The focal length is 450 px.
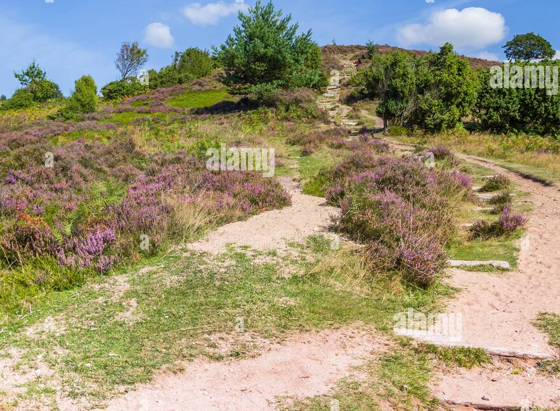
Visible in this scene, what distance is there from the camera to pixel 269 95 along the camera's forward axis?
2876 cm

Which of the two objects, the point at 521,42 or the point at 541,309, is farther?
the point at 521,42

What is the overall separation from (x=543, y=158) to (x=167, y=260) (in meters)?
14.5

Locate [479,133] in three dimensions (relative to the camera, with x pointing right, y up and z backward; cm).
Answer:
(928, 341, -2201)

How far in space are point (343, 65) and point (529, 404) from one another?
49401 millimetres

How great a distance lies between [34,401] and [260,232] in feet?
17.8

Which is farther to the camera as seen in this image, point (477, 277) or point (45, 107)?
point (45, 107)

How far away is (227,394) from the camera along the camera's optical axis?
3.89 m

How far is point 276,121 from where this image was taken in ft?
83.8

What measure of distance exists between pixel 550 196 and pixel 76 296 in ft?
37.1

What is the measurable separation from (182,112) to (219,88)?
12.1 meters

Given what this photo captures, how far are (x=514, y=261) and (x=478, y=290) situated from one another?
5.42ft

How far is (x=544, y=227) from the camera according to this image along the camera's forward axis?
31.7 feet

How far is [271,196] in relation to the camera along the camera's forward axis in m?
10.6

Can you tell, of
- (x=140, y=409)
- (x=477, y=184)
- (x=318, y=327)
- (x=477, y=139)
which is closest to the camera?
(x=140, y=409)

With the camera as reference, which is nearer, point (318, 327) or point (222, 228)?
point (318, 327)

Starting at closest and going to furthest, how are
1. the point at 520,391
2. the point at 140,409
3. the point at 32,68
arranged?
the point at 140,409 → the point at 520,391 → the point at 32,68

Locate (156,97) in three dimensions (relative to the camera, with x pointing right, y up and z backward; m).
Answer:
(-10.48, 9.13, -37.26)

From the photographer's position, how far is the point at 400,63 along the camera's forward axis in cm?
2287

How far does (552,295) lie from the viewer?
6.60 metres

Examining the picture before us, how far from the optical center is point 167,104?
3389 cm

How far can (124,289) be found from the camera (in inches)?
235

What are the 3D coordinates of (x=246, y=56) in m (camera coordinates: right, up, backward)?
(-2.28, 10.01, -29.84)
